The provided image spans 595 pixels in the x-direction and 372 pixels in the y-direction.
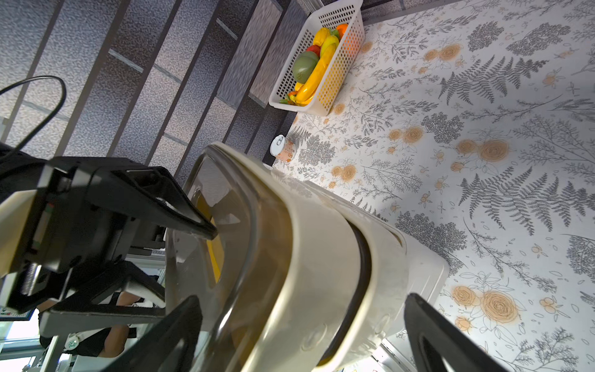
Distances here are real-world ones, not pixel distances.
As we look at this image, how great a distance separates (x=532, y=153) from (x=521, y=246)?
0.463 feet

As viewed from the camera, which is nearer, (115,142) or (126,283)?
(126,283)

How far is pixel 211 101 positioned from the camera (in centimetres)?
66.8

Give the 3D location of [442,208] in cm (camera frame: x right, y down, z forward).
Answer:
(26.9, 3.7, 39.3)

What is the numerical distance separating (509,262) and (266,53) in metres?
0.81

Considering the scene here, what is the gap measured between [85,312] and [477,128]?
573 mm

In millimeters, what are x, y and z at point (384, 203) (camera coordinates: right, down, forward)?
(189, 34, 471)

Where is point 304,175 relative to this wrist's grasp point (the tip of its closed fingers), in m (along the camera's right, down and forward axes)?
(0.014, -0.087, 0.577)

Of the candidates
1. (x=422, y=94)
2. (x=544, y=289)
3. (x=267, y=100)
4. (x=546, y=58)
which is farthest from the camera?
(x=267, y=100)

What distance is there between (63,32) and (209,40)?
12.08 inches

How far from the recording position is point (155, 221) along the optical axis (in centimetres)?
14.6

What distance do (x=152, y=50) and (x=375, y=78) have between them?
0.61m

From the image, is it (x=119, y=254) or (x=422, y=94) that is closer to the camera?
(x=119, y=254)

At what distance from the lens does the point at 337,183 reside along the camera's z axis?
22.60 inches

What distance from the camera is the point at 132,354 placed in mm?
64

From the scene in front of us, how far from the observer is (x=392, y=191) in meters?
0.47

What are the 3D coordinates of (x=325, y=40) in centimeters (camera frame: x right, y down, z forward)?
(8.0, -43.2, 65.7)

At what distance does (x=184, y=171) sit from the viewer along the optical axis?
68.4cm

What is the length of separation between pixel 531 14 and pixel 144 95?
880 millimetres

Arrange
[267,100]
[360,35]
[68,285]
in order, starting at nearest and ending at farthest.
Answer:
[68,285]
[360,35]
[267,100]

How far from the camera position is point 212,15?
60.1cm

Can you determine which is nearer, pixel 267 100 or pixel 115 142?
pixel 115 142

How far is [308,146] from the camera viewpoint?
0.70m

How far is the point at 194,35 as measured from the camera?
0.59 metres

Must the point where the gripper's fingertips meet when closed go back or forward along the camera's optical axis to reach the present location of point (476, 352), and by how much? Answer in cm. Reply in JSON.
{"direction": "back", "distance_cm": 3.0}

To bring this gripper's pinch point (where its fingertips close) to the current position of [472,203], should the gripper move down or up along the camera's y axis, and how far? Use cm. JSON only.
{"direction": "up", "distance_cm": 2.4}

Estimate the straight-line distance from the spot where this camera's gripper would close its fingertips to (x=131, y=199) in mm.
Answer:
129
